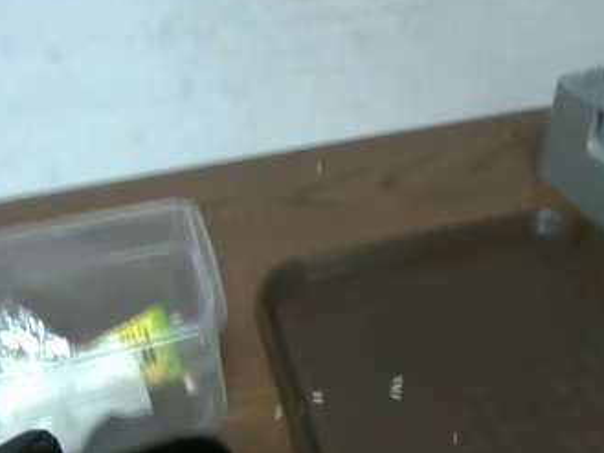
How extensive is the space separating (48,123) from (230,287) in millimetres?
258

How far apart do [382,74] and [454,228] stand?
8.98 inches

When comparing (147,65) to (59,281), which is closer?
(59,281)

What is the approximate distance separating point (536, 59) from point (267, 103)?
32.9 centimetres

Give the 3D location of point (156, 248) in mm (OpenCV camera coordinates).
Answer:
(-98, 15, 417)

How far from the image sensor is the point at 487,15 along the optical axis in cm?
65.2

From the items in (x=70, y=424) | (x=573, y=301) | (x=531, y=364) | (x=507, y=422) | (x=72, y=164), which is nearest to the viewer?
(x=70, y=424)

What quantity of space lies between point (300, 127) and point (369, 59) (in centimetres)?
10.5

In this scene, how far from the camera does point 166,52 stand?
585mm

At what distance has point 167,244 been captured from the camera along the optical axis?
41.7 centimetres

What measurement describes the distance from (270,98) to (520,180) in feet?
0.896

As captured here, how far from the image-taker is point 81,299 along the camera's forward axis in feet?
1.385

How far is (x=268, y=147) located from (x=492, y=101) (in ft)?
0.917

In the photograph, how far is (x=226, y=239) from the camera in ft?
1.777

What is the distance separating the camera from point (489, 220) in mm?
516

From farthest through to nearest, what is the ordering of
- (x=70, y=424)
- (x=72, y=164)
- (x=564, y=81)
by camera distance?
1. (x=72, y=164)
2. (x=564, y=81)
3. (x=70, y=424)

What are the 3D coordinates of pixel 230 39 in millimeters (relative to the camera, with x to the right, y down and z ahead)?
(-68, -182, 594)

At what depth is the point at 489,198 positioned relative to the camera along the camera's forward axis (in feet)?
1.884

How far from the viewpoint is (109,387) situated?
315 mm

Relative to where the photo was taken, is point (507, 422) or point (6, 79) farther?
point (6, 79)

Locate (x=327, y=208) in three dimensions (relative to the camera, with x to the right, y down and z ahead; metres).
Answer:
(0.026, -0.017, 0.573)

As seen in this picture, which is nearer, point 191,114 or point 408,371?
point 408,371

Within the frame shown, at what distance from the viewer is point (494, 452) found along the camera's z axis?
34.1 cm
